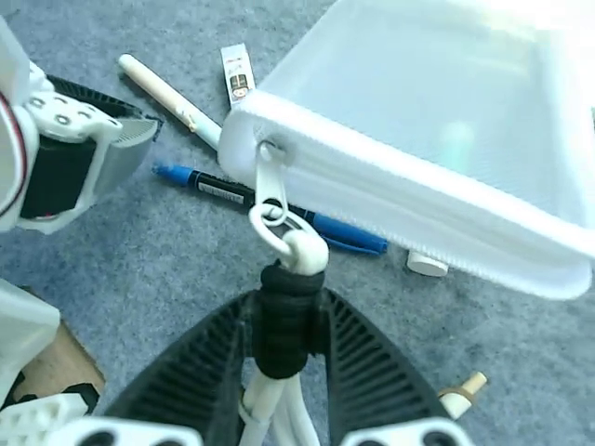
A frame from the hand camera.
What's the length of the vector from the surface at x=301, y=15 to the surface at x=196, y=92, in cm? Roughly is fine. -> The surface at x=301, y=15 and the surface at x=196, y=92 sit about 9 cm from each other.
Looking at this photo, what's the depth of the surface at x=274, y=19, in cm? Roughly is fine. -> Measured from the camera, the surface at x=274, y=19 is 30 cm away.
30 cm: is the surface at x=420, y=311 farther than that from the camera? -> no
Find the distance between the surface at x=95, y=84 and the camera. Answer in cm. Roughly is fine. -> The surface at x=95, y=84 is at a depth of 29 cm.
